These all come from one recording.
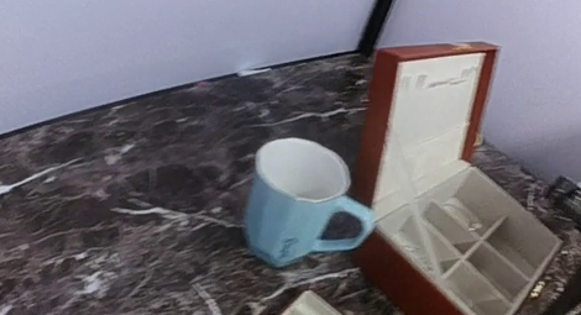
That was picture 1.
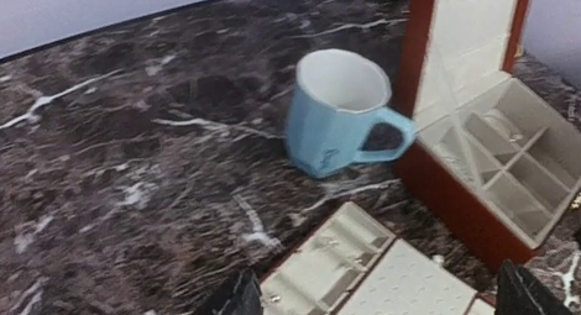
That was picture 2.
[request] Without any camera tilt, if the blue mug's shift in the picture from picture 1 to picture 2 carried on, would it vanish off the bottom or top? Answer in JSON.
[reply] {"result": "top"}
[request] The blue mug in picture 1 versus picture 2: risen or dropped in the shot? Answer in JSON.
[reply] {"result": "dropped"}
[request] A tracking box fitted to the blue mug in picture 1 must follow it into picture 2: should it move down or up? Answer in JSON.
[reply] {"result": "up"}
